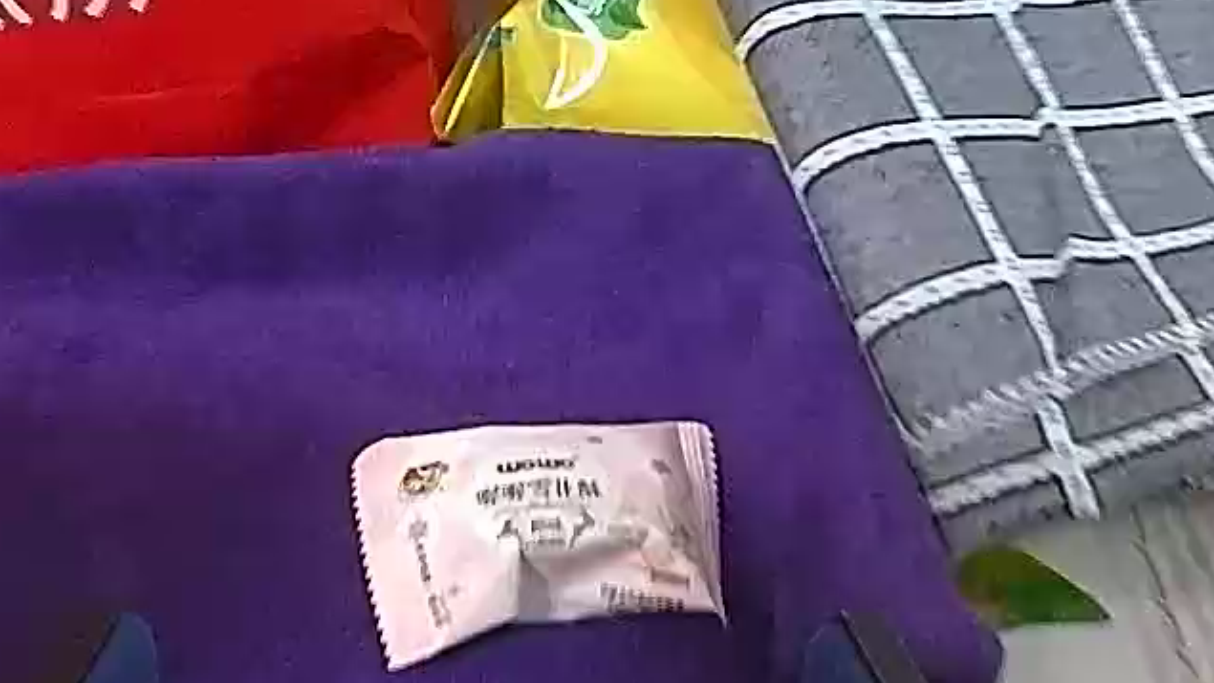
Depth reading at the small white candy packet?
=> 22.9 cm
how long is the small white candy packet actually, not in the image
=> 7.2 cm
